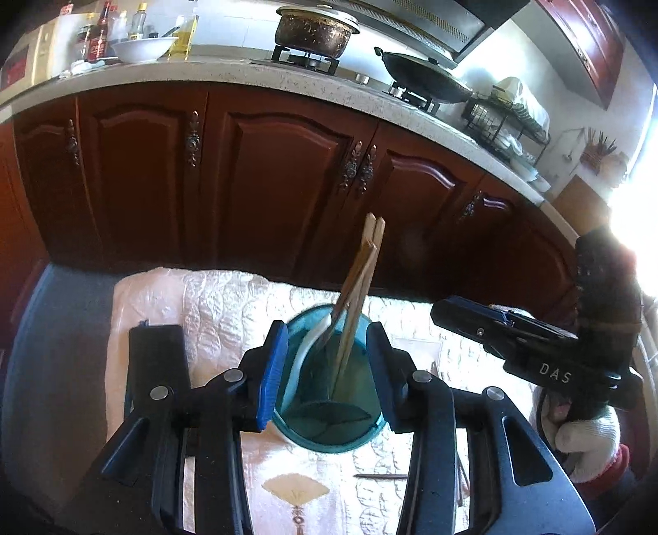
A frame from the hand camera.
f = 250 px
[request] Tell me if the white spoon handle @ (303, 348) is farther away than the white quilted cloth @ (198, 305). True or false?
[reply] False.
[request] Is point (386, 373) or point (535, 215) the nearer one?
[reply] Point (386, 373).
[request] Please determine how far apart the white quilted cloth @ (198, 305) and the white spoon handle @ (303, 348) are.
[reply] About 0.160 metres.
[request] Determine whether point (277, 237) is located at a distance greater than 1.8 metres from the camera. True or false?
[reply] False.
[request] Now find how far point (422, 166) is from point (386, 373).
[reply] About 0.671 metres.
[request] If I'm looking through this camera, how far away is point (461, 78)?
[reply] About 0.821 metres.
